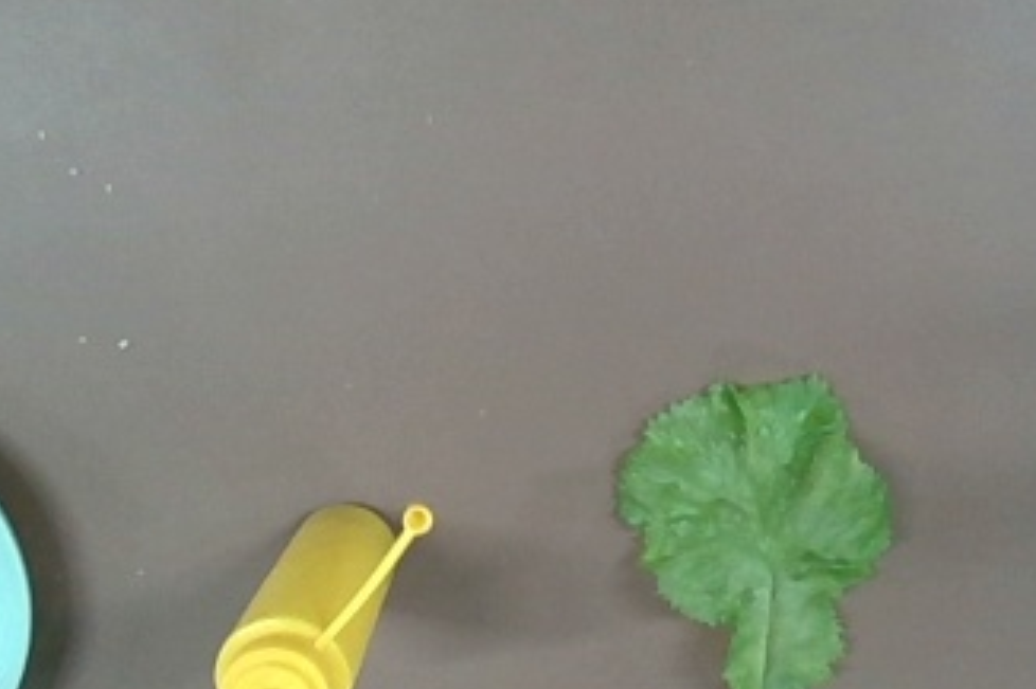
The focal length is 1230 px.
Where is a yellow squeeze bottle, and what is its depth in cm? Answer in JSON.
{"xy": [284, 671], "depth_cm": 42.1}
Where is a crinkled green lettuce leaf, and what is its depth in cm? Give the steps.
Location: (751, 496)
Edges: (696, 396), (838, 659)
Size in pixels = sqrt((838 - 696)^2 + (659 - 396)^2) = 299 px
Actual size ≈ 14.2 cm
Distance = focal length * actual size / size in pixels = 1230 * 14.2 / 299 = 58.4 cm
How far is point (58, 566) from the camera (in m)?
0.57
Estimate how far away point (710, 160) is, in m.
0.54
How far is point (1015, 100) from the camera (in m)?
0.54
